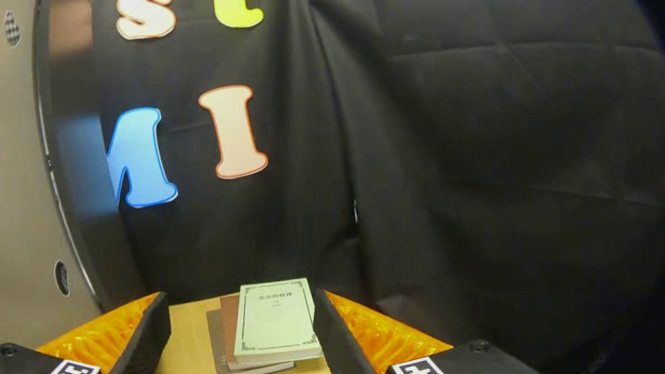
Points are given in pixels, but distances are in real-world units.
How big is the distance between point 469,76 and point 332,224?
0.634 m

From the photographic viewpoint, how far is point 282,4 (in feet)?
2.834

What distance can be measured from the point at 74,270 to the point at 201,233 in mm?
565

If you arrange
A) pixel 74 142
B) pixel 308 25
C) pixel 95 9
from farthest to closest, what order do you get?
pixel 308 25 > pixel 95 9 > pixel 74 142

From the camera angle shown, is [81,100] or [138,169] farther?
[138,169]

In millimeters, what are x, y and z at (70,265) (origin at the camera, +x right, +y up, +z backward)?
(-286, -112, -230)

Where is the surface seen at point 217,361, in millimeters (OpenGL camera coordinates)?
(-214, -444, -517)

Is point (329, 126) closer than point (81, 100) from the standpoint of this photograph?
No

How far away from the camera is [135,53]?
61.3cm

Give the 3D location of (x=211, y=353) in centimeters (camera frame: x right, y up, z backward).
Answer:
(-24.1, -44.8, -54.9)

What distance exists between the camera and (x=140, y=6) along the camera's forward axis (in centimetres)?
58.8

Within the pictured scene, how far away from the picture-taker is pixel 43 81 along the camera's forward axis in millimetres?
192

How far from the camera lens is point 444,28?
2.014 ft

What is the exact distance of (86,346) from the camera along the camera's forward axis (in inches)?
2.54

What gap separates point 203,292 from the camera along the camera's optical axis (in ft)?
2.627

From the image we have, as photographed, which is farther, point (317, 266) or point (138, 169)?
point (317, 266)

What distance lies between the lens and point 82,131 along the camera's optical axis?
0.326 meters

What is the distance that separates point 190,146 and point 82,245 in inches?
21.81

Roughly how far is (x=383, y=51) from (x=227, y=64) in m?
0.469

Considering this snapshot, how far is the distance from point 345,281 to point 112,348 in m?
0.945

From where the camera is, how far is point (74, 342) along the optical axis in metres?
0.064

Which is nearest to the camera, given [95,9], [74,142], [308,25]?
[74,142]

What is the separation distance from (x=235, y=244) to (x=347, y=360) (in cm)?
82.7
